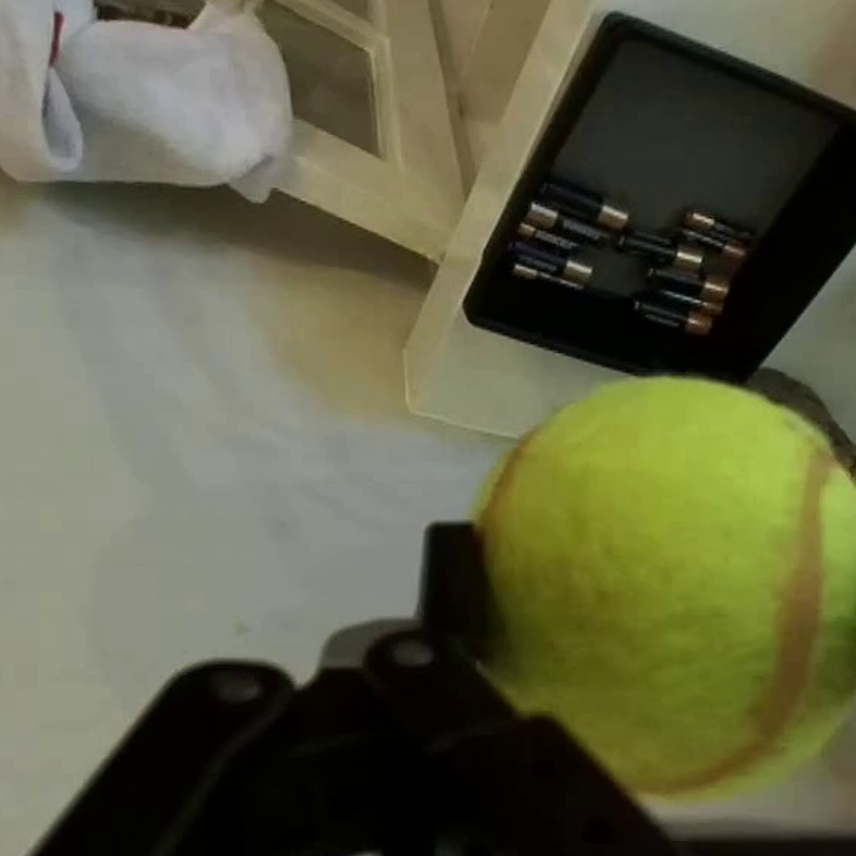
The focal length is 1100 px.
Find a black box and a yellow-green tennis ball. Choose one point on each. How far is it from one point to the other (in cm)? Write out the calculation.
Black box: at (710, 121), depth: about 53.6 cm
Yellow-green tennis ball: at (680, 615), depth: about 14.1 cm
Offset across the image: about 20.0 cm
Depth offset = 53.6 - 14.1 = 39.5 cm
Total distance = sqrt(offset across the image^2 + depth offset^2) = sqrt(20.0^2 + 39.5^2) = 44.3 cm
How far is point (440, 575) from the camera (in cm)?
14.4
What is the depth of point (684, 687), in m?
0.14
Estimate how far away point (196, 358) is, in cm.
62.2
